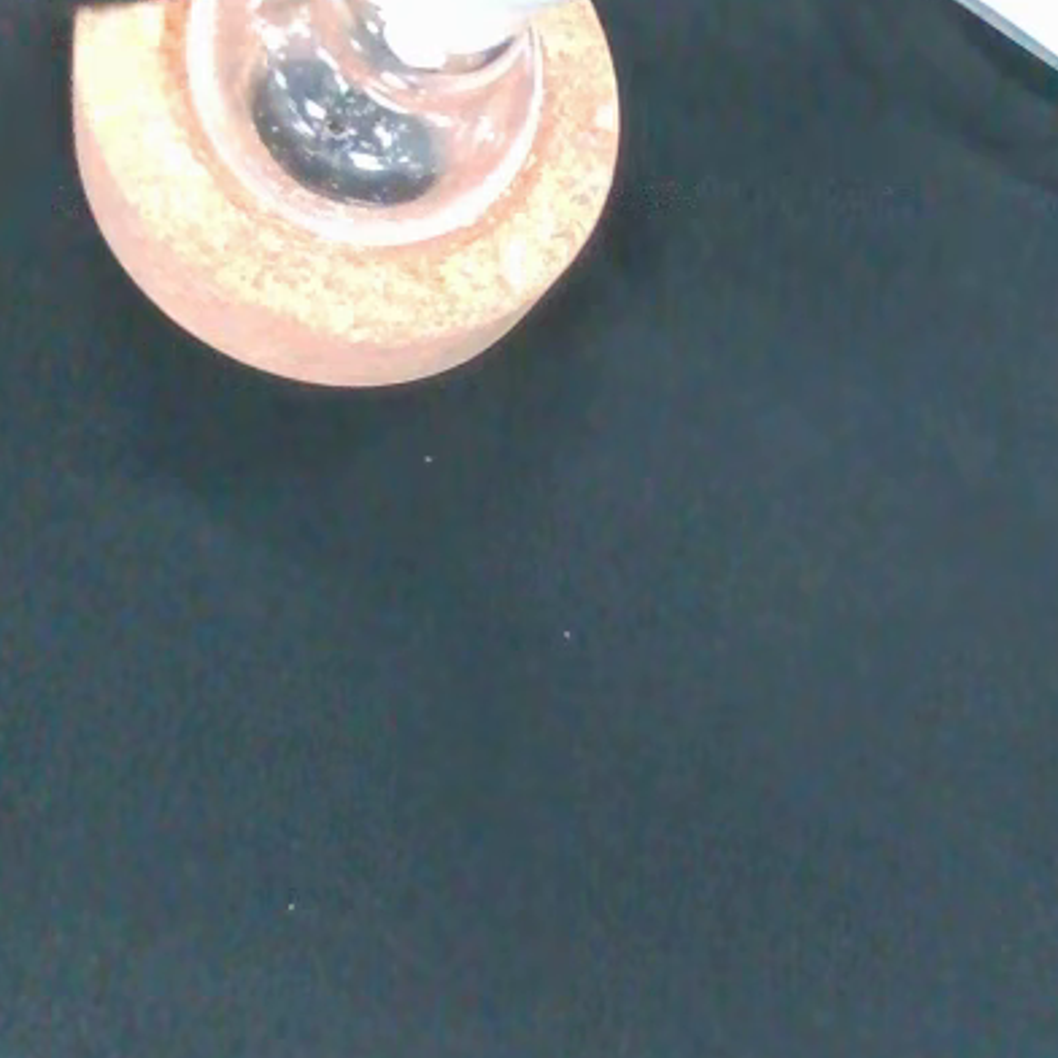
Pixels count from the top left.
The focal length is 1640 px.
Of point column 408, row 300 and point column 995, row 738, point column 408, row 300 is higher.
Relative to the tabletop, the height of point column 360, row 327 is 2.8 cm.
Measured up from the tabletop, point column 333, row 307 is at 2.8 cm.
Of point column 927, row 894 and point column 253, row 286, point column 927, row 894 is lower.
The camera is 26.5 cm above the tabletop.
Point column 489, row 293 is 2.9 cm above the tabletop.
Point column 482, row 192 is 2.9 cm above the tabletop.
